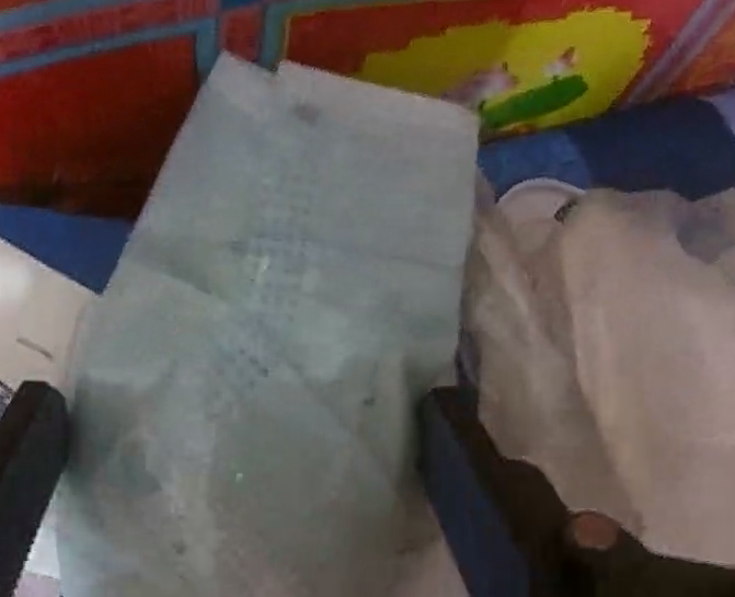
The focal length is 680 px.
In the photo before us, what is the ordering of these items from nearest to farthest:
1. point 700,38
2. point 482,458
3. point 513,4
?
point 482,458 → point 513,4 → point 700,38

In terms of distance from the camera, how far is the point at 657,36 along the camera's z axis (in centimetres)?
17.9

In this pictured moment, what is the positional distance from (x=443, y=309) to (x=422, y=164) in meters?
0.026

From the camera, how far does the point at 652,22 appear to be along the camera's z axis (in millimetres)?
170

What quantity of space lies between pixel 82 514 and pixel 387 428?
0.177 ft

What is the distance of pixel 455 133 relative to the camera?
0.123m

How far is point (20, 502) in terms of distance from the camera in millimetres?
85

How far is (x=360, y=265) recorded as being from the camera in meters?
0.113

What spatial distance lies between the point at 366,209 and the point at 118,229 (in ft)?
0.177

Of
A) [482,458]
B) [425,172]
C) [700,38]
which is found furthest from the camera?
[700,38]

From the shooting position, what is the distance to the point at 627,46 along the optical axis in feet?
0.583

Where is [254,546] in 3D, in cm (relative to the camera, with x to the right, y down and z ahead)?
(-1.7, 4.0, 10.2)

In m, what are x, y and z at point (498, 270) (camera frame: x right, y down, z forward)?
(0.026, -0.005, 0.128)

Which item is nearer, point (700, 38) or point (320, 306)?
point (320, 306)

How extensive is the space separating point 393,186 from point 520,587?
70 millimetres

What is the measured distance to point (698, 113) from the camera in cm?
22.2

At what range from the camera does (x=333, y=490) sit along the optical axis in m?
0.107

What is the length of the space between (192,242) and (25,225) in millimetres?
46

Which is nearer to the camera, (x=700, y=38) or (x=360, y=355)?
(x=360, y=355)

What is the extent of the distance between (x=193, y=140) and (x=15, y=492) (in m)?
0.068

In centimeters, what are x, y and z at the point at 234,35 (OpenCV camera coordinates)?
(-2.5, -5.0, 12.0)

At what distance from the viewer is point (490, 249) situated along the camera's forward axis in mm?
128
